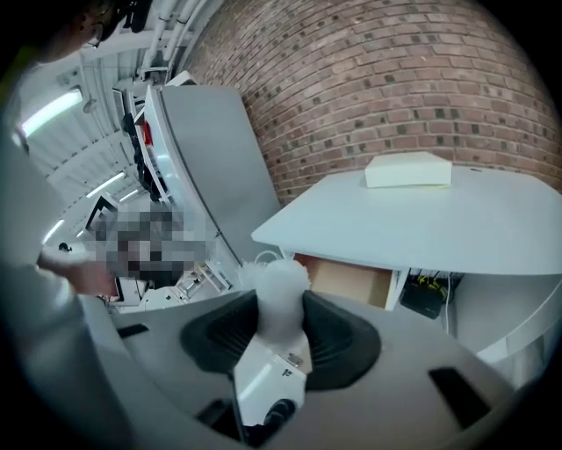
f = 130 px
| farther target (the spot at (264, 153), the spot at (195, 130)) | The spot at (264, 153). |
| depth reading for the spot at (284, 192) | 99 cm. |
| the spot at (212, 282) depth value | 112 cm. |
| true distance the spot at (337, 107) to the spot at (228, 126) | 59 cm. |
